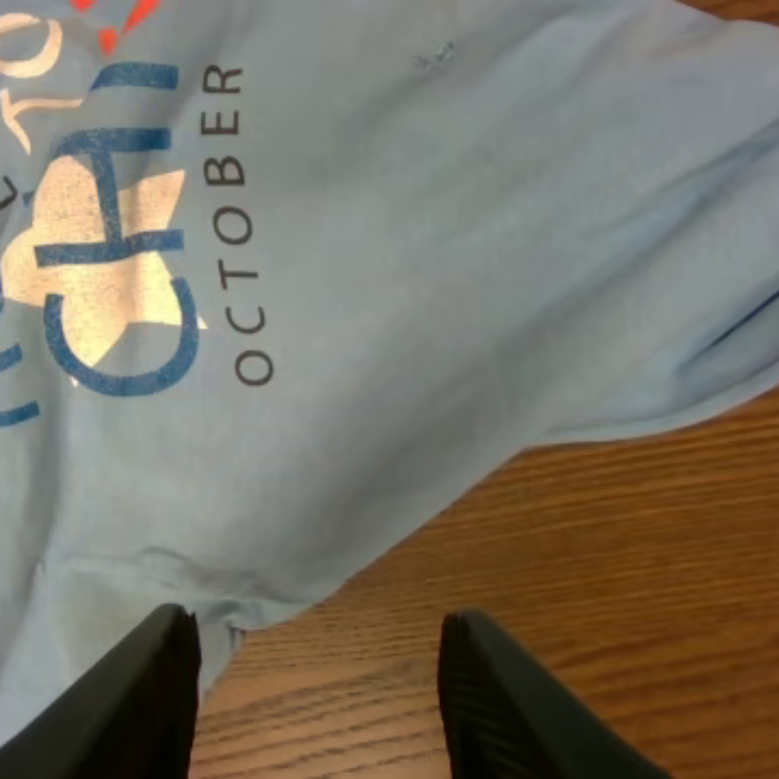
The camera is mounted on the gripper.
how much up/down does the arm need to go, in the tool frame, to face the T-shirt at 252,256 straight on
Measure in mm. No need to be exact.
5 millimetres up

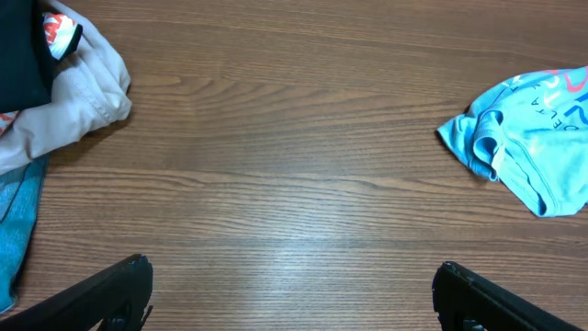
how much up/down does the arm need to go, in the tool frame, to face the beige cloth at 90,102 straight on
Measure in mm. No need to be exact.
5 millimetres up

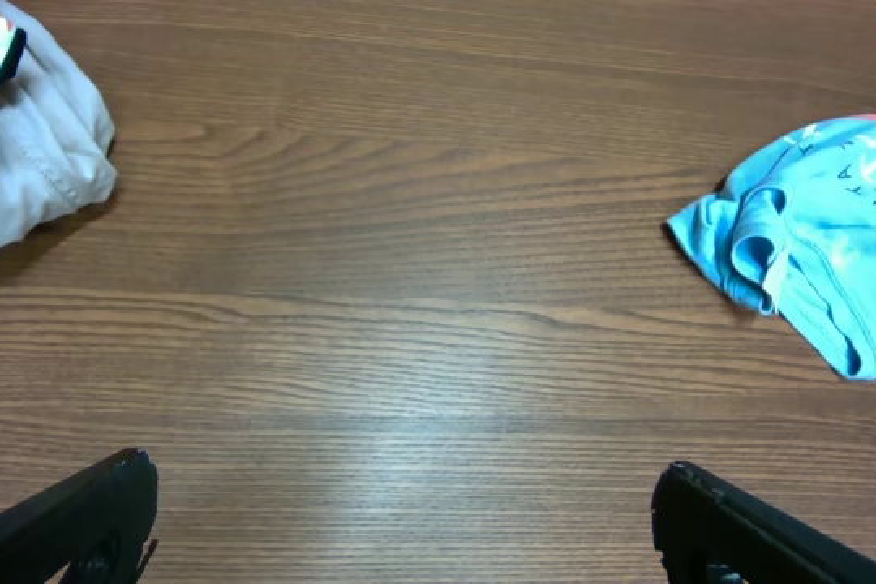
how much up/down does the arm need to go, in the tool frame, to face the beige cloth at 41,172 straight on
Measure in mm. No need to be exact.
10 millimetres up

